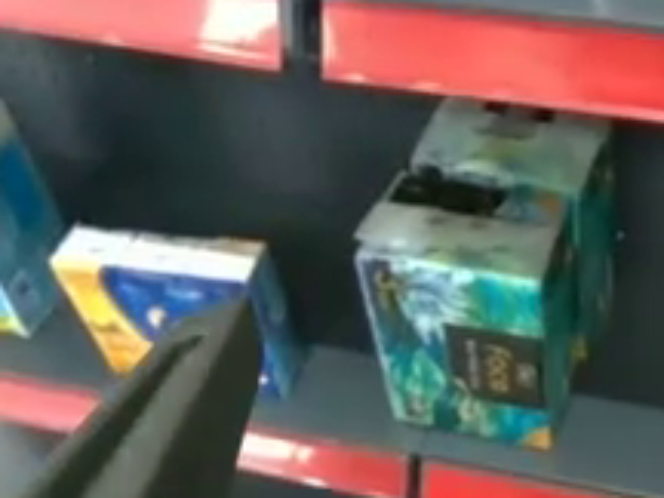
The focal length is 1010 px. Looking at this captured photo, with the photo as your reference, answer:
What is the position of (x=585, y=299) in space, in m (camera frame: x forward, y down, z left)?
(0.777, 0.038, -0.199)

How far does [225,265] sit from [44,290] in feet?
0.736

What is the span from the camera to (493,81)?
1.666ft

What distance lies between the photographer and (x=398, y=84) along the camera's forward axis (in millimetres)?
528

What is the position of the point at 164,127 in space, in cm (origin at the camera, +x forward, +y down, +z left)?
(102.3, -10.9, 14.5)

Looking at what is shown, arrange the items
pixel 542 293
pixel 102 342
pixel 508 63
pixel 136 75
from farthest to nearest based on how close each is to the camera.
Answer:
pixel 136 75 > pixel 102 342 > pixel 542 293 > pixel 508 63

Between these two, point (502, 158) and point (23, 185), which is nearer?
point (502, 158)

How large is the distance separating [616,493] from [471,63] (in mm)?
371

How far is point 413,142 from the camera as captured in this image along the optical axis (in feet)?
2.985

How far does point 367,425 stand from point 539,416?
143 mm

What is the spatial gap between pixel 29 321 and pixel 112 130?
0.224 m

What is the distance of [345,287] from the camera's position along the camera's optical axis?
91.2 centimetres

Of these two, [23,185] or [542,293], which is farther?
[23,185]

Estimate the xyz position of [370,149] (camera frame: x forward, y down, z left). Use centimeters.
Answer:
(93.9, -8.8, -4.0)

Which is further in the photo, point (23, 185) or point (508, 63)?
point (23, 185)

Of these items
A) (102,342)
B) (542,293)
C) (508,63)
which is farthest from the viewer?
(102,342)

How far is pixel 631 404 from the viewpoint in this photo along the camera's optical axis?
780 mm

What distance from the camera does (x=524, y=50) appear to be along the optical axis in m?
0.497

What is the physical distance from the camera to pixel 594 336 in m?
0.824

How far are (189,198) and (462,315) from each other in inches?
15.91

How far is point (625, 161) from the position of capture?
0.858m

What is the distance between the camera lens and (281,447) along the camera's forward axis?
0.813 meters

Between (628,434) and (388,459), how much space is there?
188 millimetres
